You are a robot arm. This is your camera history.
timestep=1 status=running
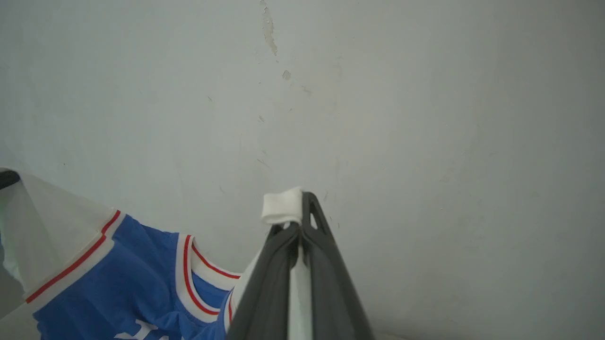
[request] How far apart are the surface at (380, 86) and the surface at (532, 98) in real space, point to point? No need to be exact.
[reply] Roughly 22 centimeters.
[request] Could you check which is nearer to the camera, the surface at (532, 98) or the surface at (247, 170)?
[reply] I'd say the surface at (532, 98).
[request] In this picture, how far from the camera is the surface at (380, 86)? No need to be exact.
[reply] 39 centimeters or so.
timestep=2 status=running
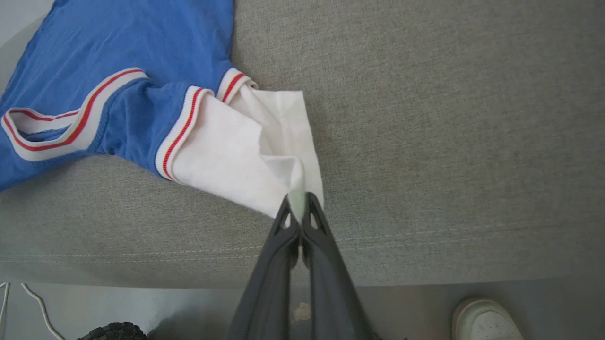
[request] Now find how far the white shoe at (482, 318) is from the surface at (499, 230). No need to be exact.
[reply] It comes to 30 centimeters.
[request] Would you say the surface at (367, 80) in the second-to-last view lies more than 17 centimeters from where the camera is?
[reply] yes
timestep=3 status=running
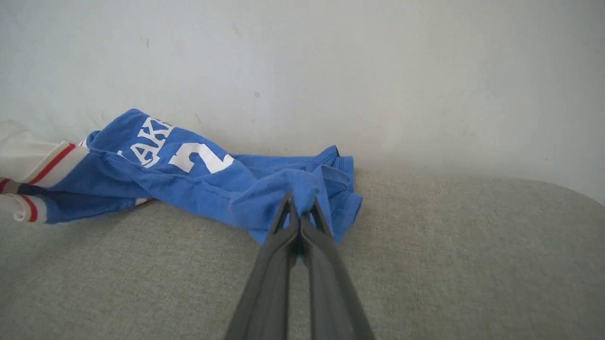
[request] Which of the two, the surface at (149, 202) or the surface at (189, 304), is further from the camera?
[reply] The surface at (149, 202) sits farther back.
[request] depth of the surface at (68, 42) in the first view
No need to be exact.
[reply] That's 54 centimeters.
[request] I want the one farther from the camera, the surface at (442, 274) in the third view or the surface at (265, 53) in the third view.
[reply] That would be the surface at (265, 53) in the third view.
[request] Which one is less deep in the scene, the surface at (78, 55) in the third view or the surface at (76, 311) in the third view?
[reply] It's the surface at (76, 311) in the third view.
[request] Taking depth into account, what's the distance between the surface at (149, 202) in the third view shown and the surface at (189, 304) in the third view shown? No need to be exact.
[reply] About 14 centimeters, straight-line.
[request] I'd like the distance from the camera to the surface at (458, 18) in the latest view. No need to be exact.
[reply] Roughly 23 centimeters.
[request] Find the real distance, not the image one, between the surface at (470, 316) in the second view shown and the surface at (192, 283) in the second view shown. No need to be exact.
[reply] 39 centimeters or so.
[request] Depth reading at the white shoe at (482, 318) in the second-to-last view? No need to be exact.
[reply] Roughly 32 centimeters from the viewpoint.
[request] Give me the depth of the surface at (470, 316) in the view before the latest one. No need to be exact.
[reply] Around 34 centimeters.
